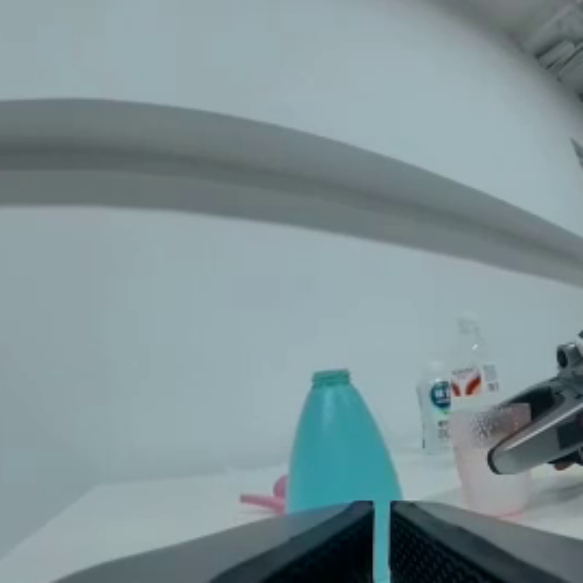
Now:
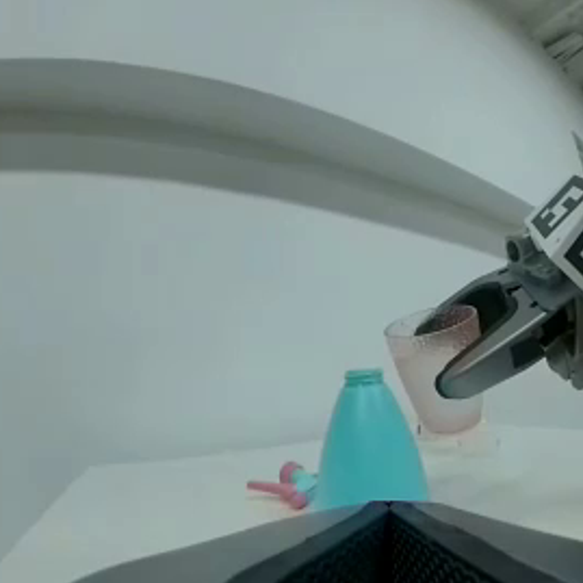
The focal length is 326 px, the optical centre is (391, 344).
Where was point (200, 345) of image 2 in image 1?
[202, 364]
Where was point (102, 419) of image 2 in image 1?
[107, 437]
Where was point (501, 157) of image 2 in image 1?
[498, 167]
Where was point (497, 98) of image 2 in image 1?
[491, 110]
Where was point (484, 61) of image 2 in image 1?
[476, 75]
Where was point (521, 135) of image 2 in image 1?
[517, 145]
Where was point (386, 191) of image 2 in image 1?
[384, 207]
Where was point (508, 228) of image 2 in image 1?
[510, 238]
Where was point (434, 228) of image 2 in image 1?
[434, 241]
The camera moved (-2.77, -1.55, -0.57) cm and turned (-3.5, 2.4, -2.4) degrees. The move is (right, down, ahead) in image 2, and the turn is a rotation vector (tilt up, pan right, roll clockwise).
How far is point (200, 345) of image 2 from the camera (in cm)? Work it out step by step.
Same point in image 1: (202, 364)
Lens distortion: too large to triangulate
Depth by eye ~ 60.9 cm
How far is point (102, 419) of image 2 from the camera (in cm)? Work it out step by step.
Same point in image 1: (107, 437)
Lens distortion: too large to triangulate
Depth by eye ~ 48.2 cm
